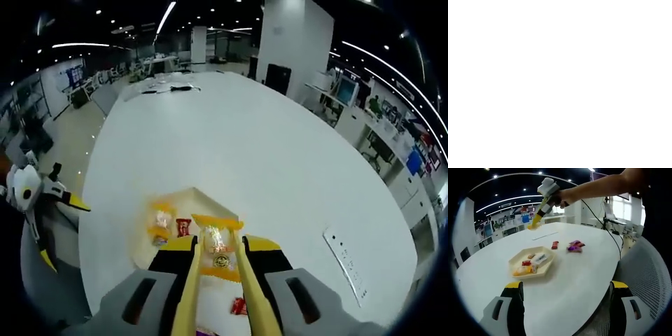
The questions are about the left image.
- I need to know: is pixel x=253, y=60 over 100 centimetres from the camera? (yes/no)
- Yes.
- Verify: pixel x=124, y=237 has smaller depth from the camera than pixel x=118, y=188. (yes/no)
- Yes.
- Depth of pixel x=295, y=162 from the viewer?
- ~43.5 centimetres.
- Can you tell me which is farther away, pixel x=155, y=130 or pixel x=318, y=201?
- Pixel x=155, y=130.
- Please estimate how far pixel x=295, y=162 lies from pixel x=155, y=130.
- ~50.8 centimetres.
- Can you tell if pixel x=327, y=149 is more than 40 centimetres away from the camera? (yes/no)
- Yes.
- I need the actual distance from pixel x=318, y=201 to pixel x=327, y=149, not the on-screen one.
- ~31.8 centimetres.
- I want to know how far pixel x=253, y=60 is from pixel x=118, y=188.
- ~352.2 centimetres.
